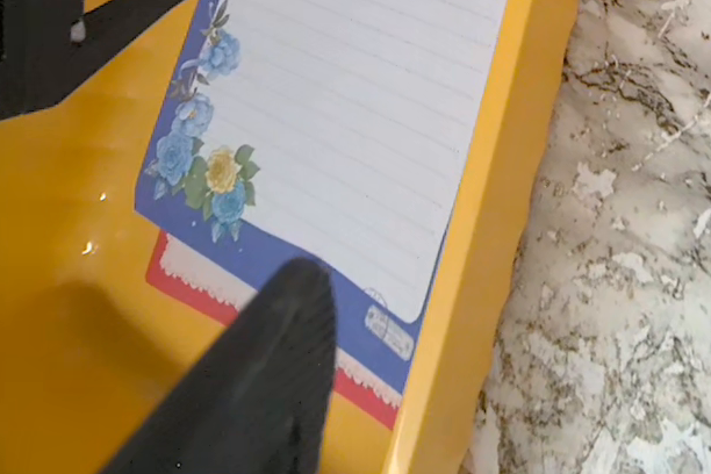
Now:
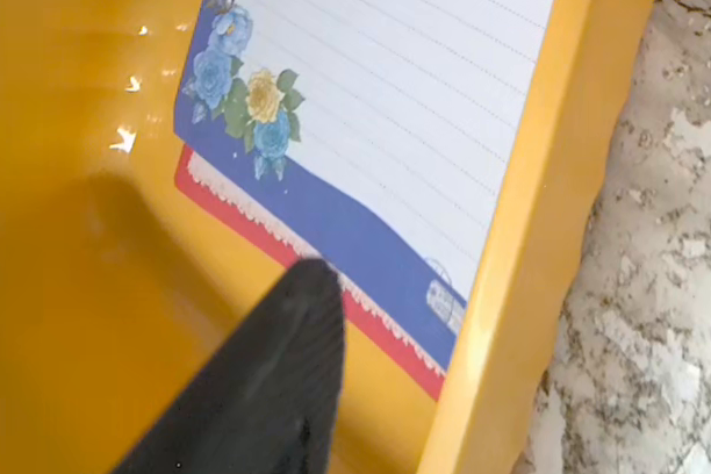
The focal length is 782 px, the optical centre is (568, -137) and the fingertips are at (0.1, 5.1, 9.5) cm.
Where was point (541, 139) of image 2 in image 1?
[477, 186]
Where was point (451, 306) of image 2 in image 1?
[402, 337]
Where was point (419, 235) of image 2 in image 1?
[369, 276]
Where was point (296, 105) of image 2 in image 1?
[252, 174]
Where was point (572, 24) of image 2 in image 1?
[500, 96]
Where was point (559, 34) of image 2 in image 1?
[490, 104]
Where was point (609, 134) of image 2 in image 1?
[530, 187]
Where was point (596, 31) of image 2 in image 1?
[518, 101]
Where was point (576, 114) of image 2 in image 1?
[504, 167]
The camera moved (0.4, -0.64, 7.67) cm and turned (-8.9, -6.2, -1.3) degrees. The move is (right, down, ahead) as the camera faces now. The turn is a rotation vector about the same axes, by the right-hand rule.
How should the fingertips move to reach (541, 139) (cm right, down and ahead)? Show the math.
Match in image 1: (477, 186)
Lens distortion: small, but non-square pixels can throw off triangulation
Estimated depth: about 14.8 cm
Right of the camera: about -0.5 cm
Down from the camera: about 4.9 cm
From the fingertips = (right, down, depth) - fingertips = (-0.5, 4.9, 14.8) - (0.1, 5.1, 9.5) = (-0.6, -0.2, 5.3) cm
Would the fingertips close on that exact spot? no
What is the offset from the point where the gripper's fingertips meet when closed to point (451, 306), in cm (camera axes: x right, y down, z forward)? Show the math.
Match in image 1: (402, 337)
Lens distortion: small
Corrected for the turn = (402, 337) rotated by (8.9, 6.2, 1.3) degrees = (490, 175)
Disparity in y = 175 - 306 = -131 px
Pixels from centre = 175 - (-137) = 312 px
Depth = (focal length * move down - pixels from centre * move ahead) / disparity = (782 * (-0.64) - 312 * 7.67) / (-131) = (-500.48 - 2393.04) / (-131) = -2893.52 / (-131) = 22.1 cm
Right of the camera: about -3.3 cm
Down from the camera: about 11.7 cm
From the fingertips = (right, down, depth) - fingertips = (-3.3, 11.7, 22.1) - (0.1, 5.1, 9.5) = (-3.4, 6.6, 12.6) cm
Would the fingertips close on that exact spot? no
